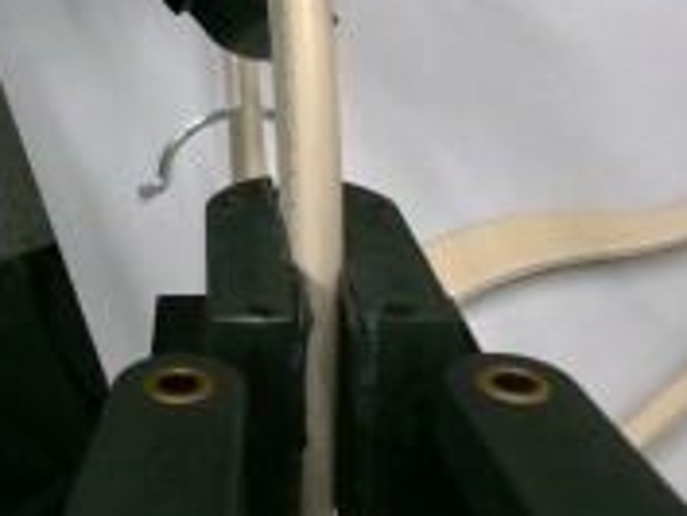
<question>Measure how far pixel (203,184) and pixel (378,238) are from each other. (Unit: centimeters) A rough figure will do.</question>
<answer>Estimated: 16cm.</answer>
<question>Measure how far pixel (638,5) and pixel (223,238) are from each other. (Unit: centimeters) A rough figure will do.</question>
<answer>Estimated: 23cm.</answer>
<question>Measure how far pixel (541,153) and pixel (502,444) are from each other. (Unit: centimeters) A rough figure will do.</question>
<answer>Estimated: 19cm.</answer>
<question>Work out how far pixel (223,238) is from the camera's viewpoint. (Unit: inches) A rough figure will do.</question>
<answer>Roughly 4in from the viewpoint.</answer>
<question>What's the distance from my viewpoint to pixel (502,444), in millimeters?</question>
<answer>Somewhere near 67mm.</answer>
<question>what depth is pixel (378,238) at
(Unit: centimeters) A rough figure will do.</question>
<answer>About 10cm from the camera.</answer>
